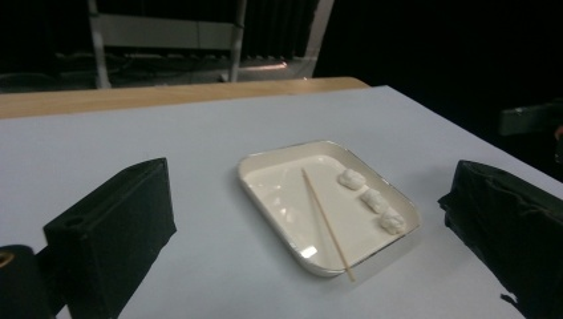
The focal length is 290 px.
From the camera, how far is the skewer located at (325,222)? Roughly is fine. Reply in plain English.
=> In camera coordinates, the skewer located at (325,222) has a depth of 28cm.
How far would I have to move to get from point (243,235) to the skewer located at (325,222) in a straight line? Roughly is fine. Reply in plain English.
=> Point (243,235) and the skewer located at (325,222) are 8cm apart.
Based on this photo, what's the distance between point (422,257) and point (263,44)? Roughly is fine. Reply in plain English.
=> The 3D distance between point (422,257) and point (263,44) comes to 238cm.
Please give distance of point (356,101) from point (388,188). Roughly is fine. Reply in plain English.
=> From point (356,101) to point (388,188) it is 26cm.
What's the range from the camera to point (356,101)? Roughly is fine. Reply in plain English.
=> The range from the camera to point (356,101) is 54cm.
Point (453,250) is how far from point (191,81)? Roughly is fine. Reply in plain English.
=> The estimated distance from point (453,250) to point (191,81) is 182cm.
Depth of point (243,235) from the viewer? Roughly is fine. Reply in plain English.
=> The distance from the camera to point (243,235) comes out to 25cm.
